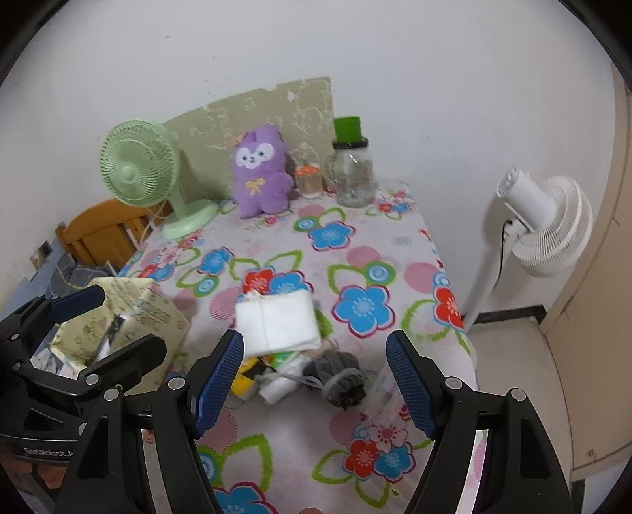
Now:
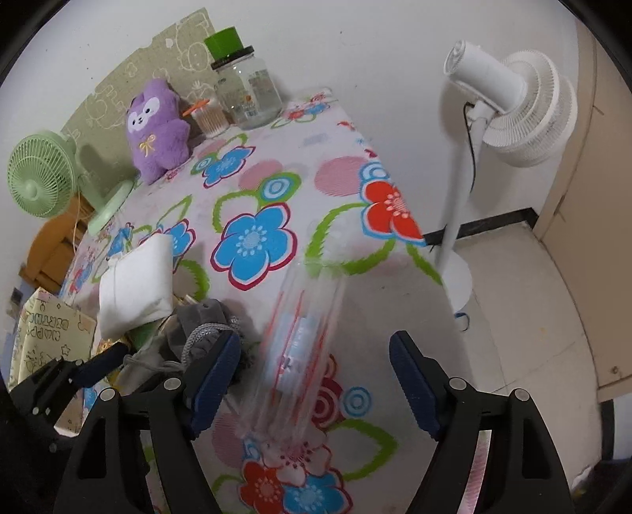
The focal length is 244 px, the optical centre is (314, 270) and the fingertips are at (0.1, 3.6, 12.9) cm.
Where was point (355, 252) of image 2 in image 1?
[428, 330]
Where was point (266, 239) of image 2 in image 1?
[374, 309]
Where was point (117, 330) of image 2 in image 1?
[266, 351]
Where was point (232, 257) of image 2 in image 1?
[349, 314]
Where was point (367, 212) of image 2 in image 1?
[436, 307]
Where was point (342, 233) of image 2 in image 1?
[421, 317]
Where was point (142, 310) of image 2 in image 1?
[295, 343]
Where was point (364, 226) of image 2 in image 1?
[434, 315]
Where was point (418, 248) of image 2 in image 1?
[461, 334]
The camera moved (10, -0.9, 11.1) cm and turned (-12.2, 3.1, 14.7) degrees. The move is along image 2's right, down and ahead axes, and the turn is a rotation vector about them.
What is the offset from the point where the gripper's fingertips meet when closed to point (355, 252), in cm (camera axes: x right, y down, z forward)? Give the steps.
In image 1: (428, 330)
Lens distortion: too large to triangulate
Depth by eye ≈ 16.2 cm
Right of the camera = (x − centre x) × depth / focal length = (355 − 314) × 16.2 / 244 = 2.7 cm
Down from the camera = (y − centre y) × depth / focal length = (252 − 270) × 16.2 / 244 = -1.2 cm
From the fingertips = (right, down, depth) − fingertips = (2.7, -1.2, 16.2) − (0.1, 3.6, 12.9) = (2.6, -4.8, 3.3) cm
Between the fingers? no
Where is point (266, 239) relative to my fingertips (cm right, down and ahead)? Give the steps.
In image 1: (374, 309)
Lens distortion: small
Corrected for the turn = (374, 309) rotated by (12.2, -3.1, -14.7) degrees = (361, 243)
Disparity in x = 361 − 266 = 95 px
Pixels from centre = 361 − 314 = 47 px
Depth = (focal length × move right − pixels from centre × move ahead) / disparity = (244 × 10 − 47 × 11.1) / 95 = (2440 − 521.7) / 95 = 1918.3 / 95 = 20.2 cm
Right of the camera = (x − centre x) × depth / focal length = (266 − 314) × 20.2 / 244 = -4.0 cm
Down from the camera = (y − centre y) × depth / focal length = (239 − 270) × 20.2 / 244 = -2.6 cm
From the fingertips = (right, down, depth) − fingertips = (-4.0, -2.6, 20.2) − (0.1, 3.6, 12.9) = (-4.1, -6.2, 7.3) cm
Between the fingers? no
